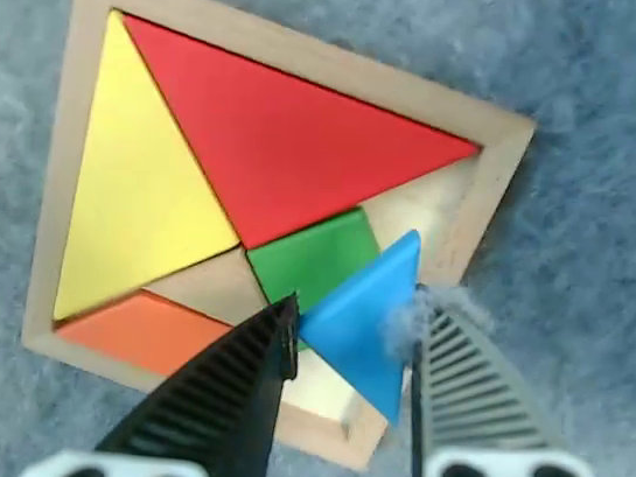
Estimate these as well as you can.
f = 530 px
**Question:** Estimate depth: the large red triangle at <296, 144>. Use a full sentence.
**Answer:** By my estimate, the large red triangle at <296, 144> is 5.5 inches from the camera.

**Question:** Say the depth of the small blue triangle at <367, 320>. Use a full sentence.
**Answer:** Relative to the camera, the small blue triangle at <367, 320> sits at a depth of 4.9 inches.

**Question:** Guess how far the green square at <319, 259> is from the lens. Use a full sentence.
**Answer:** By my estimate, the green square at <319, 259> is 6.0 inches from the camera.

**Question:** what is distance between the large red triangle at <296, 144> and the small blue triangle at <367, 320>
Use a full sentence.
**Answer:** The distance separating the large red triangle at <296, 144> and the small blue triangle at <367, 320> is roughly 2.0 inches.

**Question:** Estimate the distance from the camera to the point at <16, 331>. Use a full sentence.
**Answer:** The range from the camera to the point at <16, 331> is 7.3 inches.

